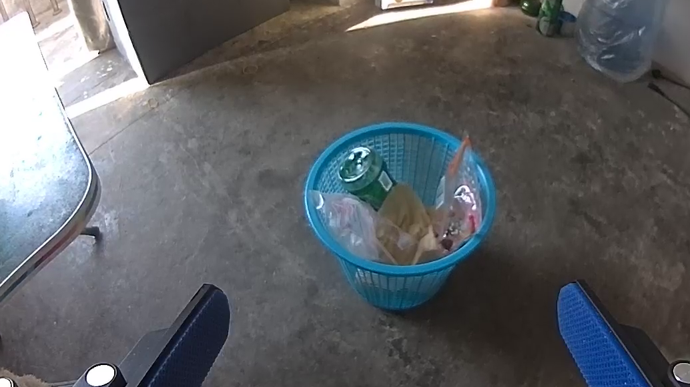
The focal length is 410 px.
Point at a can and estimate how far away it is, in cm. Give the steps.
Position in the image: (363, 172)
Endpoints: (343, 159), (390, 190)
Size in pixels = sqrt((390 - 343)**2 + (190 - 159)**2) = 56 px
Real size ~ 7.9 cm
Distance from the camera = focal length * real size / size in pixels = 410 * 7.9 / 56 = 57.8 cm
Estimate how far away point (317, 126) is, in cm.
92.3
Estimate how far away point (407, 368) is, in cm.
58.4
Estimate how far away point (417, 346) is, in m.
0.609
